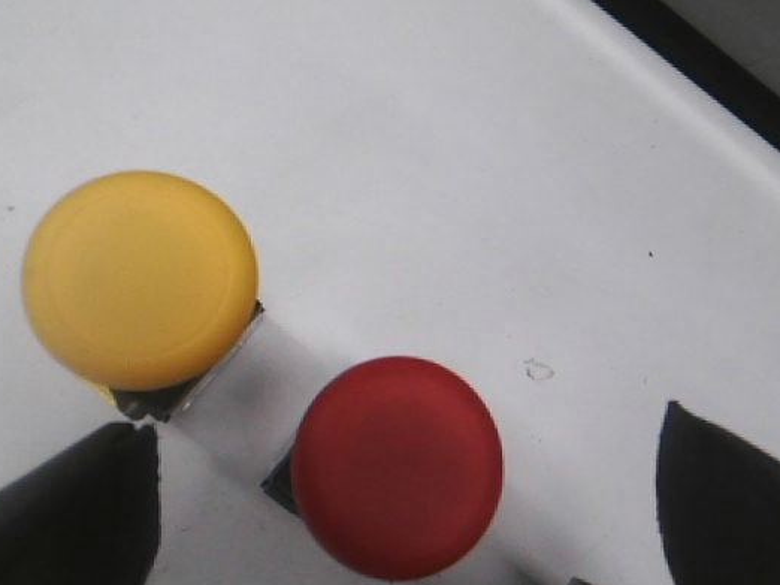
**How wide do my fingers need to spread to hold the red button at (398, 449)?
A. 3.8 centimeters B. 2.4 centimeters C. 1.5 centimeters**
A. 3.8 centimeters

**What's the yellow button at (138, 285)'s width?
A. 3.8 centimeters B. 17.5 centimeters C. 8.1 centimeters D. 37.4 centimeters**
A. 3.8 centimeters

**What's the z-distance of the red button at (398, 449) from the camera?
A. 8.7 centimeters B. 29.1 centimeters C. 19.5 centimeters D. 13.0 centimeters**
D. 13.0 centimeters

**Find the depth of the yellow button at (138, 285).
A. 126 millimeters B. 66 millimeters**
A. 126 millimeters

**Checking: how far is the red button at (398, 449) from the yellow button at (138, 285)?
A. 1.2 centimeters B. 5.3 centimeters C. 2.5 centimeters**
B. 5.3 centimeters

